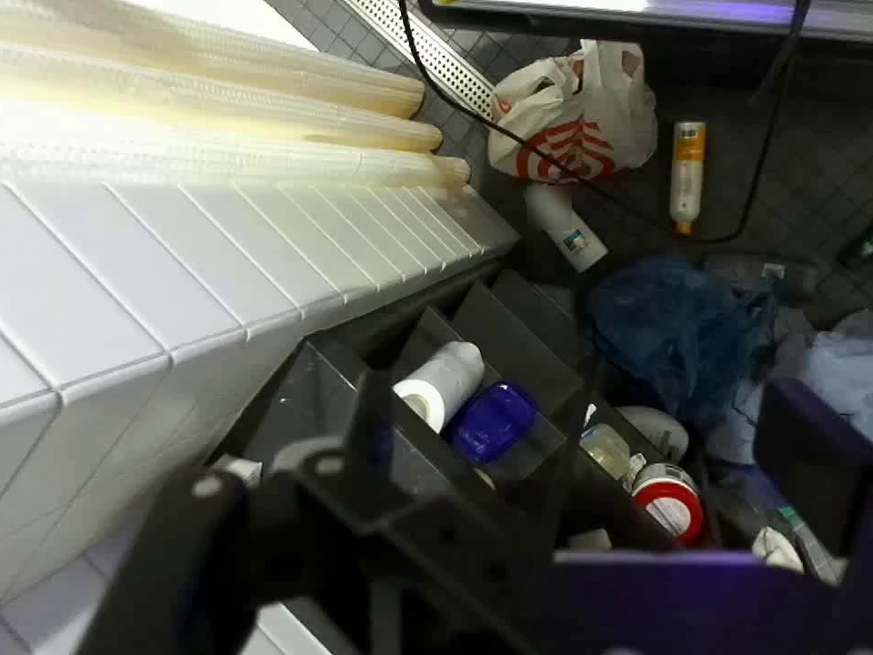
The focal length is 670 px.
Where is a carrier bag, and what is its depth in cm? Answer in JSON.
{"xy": [572, 119], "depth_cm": 113.2}
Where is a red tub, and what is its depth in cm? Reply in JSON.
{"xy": [671, 506], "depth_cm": 95.1}
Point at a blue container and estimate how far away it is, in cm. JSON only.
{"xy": [494, 422], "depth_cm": 82.0}
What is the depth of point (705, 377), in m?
1.179
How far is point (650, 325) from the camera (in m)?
1.191
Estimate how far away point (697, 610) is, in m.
0.085
